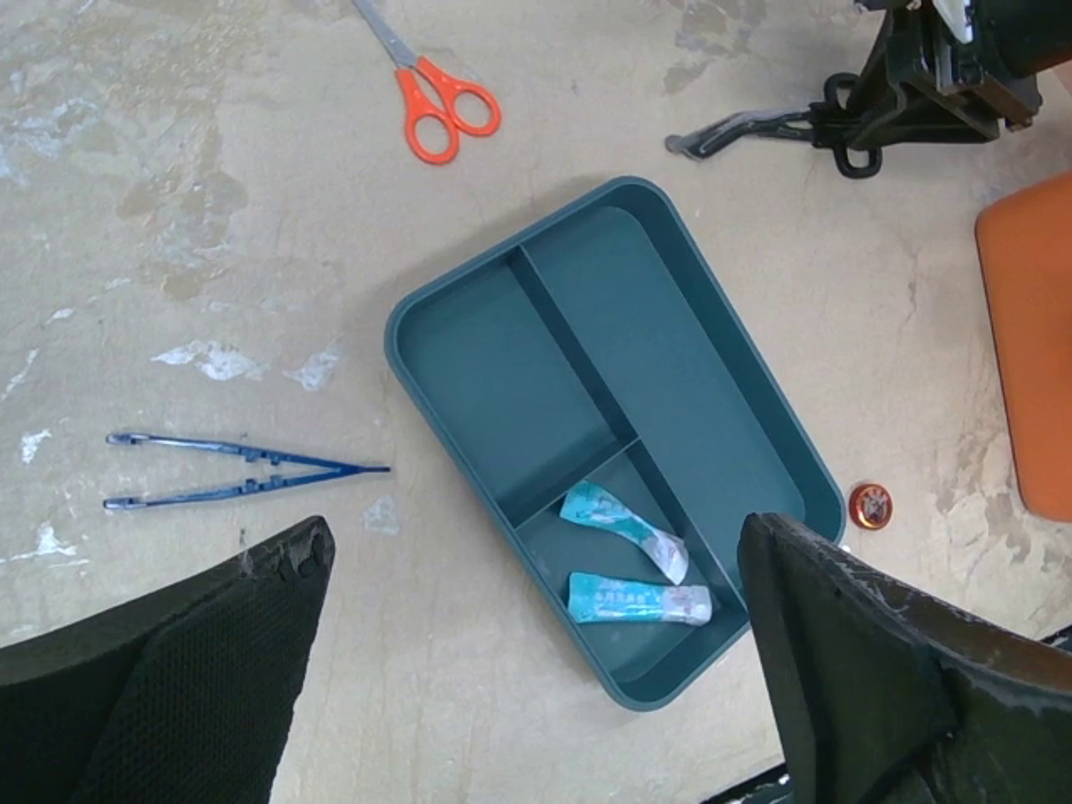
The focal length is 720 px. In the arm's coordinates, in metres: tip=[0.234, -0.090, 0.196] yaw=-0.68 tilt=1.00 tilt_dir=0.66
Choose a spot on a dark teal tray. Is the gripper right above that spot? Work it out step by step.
Dark teal tray: pixel (578, 364)
Spot straight below the gripper: (422, 515)
Offset right in the picture ≈ 0.069 m
Offset up in the picture ≈ 0.072 m
Picture right, in the arm's axes = (cos(yaw), sin(yaw)) = (cos(-0.68), sin(-0.68)) = (0.778, -0.629)
Picture up, in the arm's axes = (-sin(yaw), cos(yaw)) = (0.629, 0.778)
Move = offset right × picture right + offset up × picture up = 0.069 × (0.778, -0.629) + 0.072 × (0.629, 0.778) = (0.099, 0.013) m
New position = tip + move = (0.234, -0.090) + (0.099, 0.013) = (0.333, -0.077) m
Length of the move = √(0.099² + 0.013²) = 0.100 m
Lined up (within 0.02 m)? 0.100 ≥ 0.02, so no
